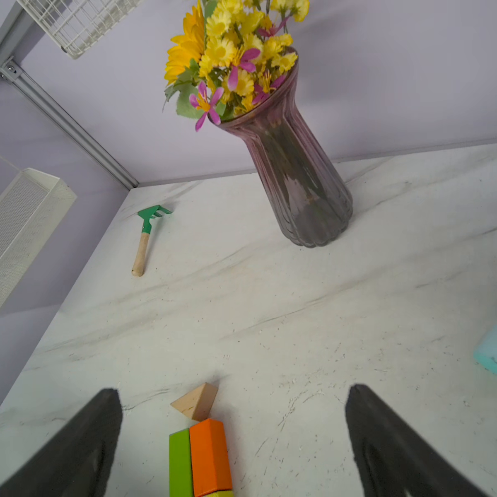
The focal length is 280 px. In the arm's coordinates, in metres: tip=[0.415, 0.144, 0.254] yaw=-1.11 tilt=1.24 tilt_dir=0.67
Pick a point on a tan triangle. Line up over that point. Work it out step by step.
Tan triangle: pixel (194, 404)
Where the gripper would land: (365, 466)
Error right in the picture ≈ -0.172 m
Error up in the picture ≈ 0.059 m
Picture right, in the arm's axes = (cos(yaw), sin(yaw)) = (cos(-1.11), sin(-1.11)) = (0.445, -0.896)
Picture up, in the arm's axes = (-sin(yaw), cos(yaw)) = (0.896, 0.445)
Move = error right * picture right + error up * picture up = -0.172 * (0.445, -0.896) + 0.059 * (0.896, 0.445) = (-0.024, 0.180) m
New position = tip + move = (0.415, 0.144) + (-0.024, 0.180) = (0.391, 0.324) m
Length of the move = sqrt((-0.024)^2 + 0.180^2) = 0.182 m
Lined up to begin with (within 0.02 m)? 0.182 >= 0.02, so no
